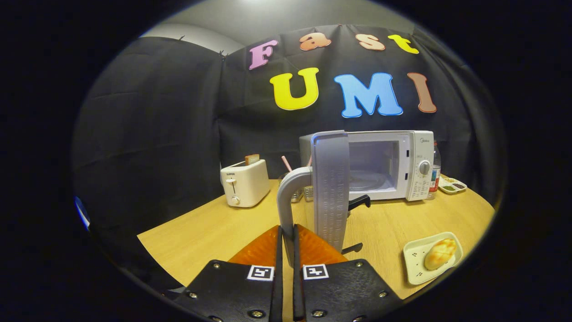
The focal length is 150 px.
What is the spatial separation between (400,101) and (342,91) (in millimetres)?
327

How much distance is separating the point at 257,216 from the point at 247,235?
0.100m

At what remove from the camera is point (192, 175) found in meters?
0.783

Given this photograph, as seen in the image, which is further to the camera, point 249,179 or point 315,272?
point 249,179

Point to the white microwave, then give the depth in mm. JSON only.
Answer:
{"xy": [416, 164], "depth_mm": 289}

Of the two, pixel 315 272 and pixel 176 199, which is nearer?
pixel 315 272

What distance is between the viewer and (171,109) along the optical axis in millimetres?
623

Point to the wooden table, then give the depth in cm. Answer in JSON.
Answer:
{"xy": [211, 235], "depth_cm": 30.4}

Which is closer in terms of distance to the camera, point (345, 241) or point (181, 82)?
point (345, 241)

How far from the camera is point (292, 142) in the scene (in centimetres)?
82.7

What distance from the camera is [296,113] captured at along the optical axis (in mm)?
789

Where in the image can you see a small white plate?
(416, 267)

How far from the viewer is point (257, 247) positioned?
0.302 feet

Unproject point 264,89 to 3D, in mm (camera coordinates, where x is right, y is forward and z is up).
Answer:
(-134, 834, 515)

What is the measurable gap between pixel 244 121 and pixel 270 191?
1.831ft

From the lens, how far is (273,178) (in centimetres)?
90.4

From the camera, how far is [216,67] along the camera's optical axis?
2.854ft

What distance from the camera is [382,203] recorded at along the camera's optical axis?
370mm

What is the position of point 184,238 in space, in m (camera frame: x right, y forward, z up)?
(-0.268, 0.270, -0.228)

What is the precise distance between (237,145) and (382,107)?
0.905 m
